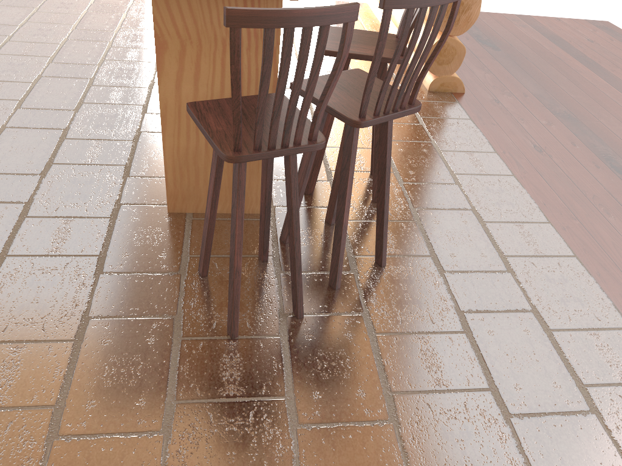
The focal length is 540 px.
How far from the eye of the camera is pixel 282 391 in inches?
80.6

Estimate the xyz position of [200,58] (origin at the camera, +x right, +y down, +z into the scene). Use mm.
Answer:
(-488, -769, 2372)

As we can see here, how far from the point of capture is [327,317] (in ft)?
7.77

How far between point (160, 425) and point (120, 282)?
77cm

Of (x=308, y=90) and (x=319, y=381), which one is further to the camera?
(x=319, y=381)

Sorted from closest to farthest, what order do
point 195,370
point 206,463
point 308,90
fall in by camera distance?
1. point 308,90
2. point 206,463
3. point 195,370

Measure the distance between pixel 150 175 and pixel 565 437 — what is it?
245 cm

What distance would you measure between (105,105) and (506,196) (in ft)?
9.02

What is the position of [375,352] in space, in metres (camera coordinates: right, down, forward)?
(0.27, 0.50, 2.24)

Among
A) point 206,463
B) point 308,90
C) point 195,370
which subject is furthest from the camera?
point 195,370

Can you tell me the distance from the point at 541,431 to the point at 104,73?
3.84 metres

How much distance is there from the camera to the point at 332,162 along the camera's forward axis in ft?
11.3

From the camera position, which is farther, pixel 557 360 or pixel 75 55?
pixel 75 55

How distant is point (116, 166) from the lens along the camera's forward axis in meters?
3.16

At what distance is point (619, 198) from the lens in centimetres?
345

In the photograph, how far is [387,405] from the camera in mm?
2044

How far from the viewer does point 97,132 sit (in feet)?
11.3

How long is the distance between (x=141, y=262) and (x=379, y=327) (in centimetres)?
114

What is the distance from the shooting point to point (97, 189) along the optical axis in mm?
2960

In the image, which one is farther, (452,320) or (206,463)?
(452,320)

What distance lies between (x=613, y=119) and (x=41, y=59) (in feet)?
15.3

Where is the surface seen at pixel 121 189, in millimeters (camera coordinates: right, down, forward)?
(-1050, -240, 2979)

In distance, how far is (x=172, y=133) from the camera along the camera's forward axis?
258 centimetres
